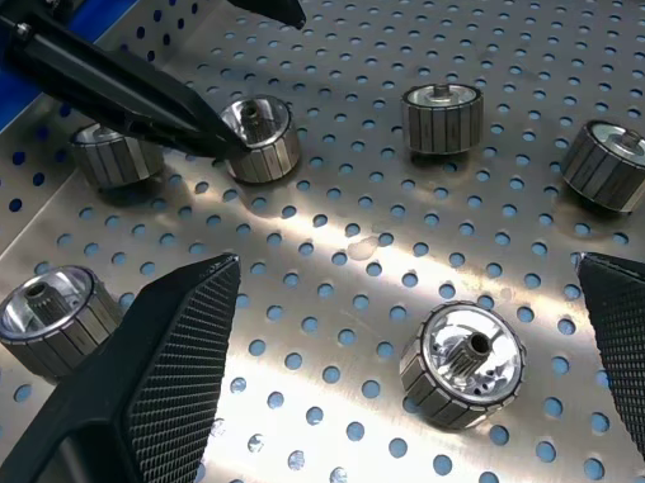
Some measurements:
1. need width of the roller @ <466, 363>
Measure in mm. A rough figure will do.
Somewhere near 35 millimeters.
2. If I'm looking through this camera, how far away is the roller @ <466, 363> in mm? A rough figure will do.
163 millimeters from the camera.
